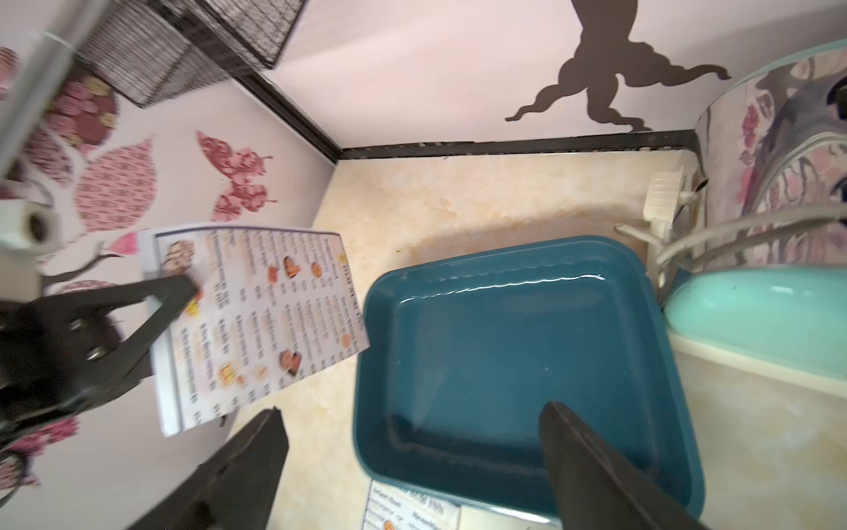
**Question:** Which way, and how far, should the hand shift sideways to be centered on the dark teal tray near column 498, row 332? Roughly is fine. Say it as you would aloud.
**Answer:** right five inches

**Question:** How far in the gripper's pointing direction does the dark teal tray lie beyond the fingertips? Roughly is fine. Say it as you would aloud.
**Answer:** ten inches

